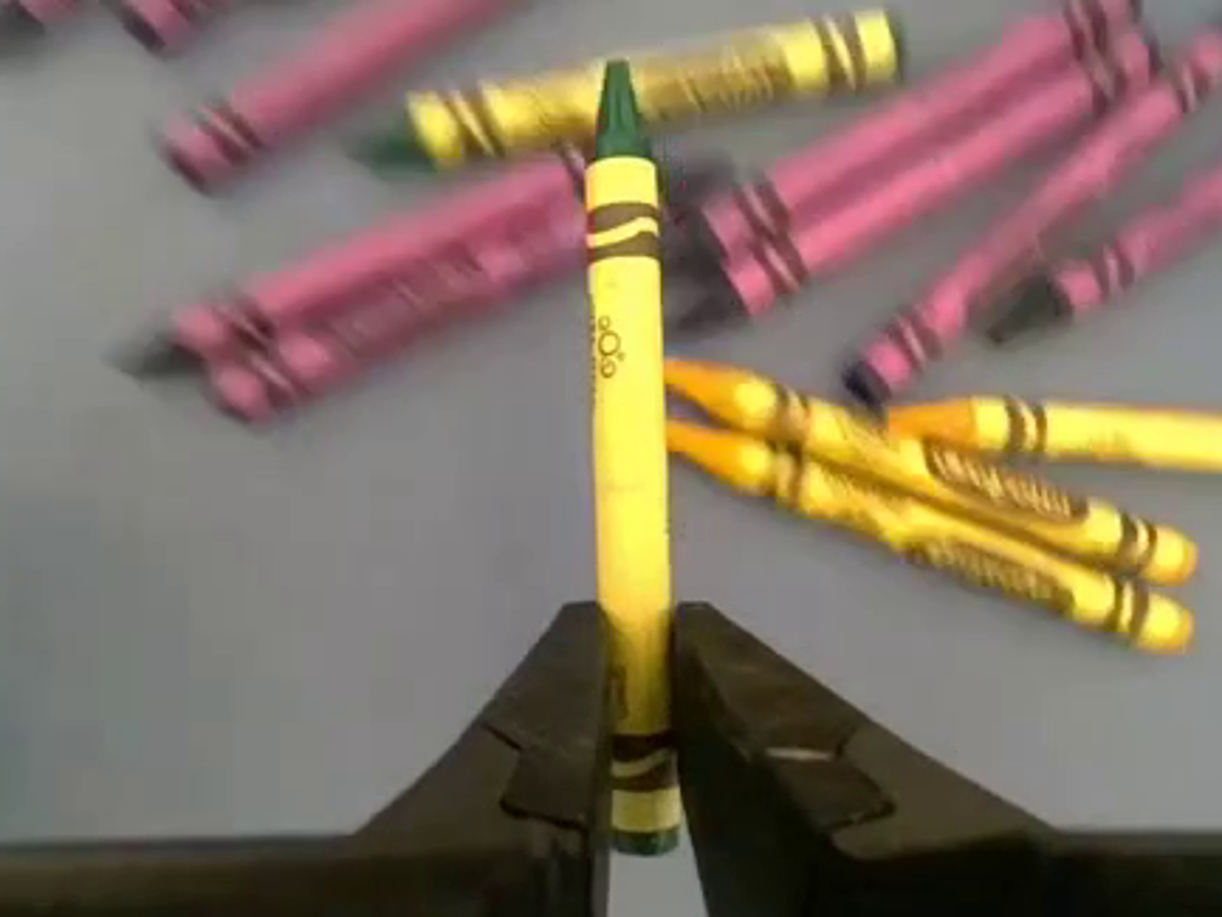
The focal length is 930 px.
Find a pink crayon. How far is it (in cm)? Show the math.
Location: (766, 272)
Opposite edges: (677, 324), (1153, 53)
Size in the image = √((1153 - 677)² + (324 - 53)²) = 548 px
Physical size ≈ 8.9 cm
Depth = focal length · physical size / size in the image = 930 · 8.9 / 548 = 15.1 cm
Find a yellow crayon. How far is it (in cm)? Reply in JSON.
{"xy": [941, 540], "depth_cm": 15.1}
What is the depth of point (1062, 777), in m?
0.157
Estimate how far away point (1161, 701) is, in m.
0.157
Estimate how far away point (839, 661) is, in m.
0.157
